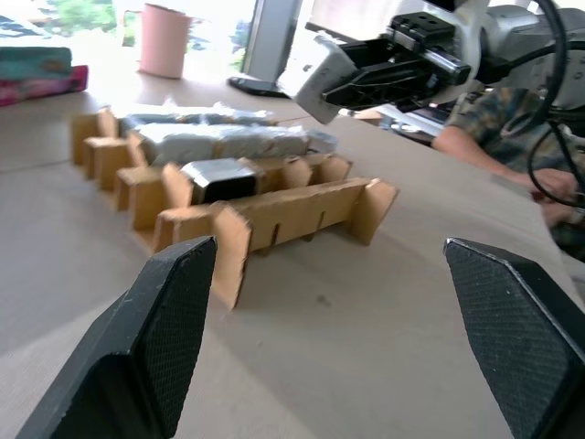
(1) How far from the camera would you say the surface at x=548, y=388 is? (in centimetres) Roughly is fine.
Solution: Roughly 6 centimetres.
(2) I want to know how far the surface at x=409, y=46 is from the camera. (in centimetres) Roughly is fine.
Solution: It's 26 centimetres away.
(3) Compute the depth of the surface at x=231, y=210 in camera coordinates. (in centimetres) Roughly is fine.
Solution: Roughly 17 centimetres.
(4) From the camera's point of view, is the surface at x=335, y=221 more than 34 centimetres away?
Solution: No
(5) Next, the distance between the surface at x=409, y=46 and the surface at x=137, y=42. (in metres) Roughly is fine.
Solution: About 0.45 metres, straight-line.
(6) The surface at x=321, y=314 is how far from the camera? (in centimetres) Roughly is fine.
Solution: 19 centimetres from the camera.
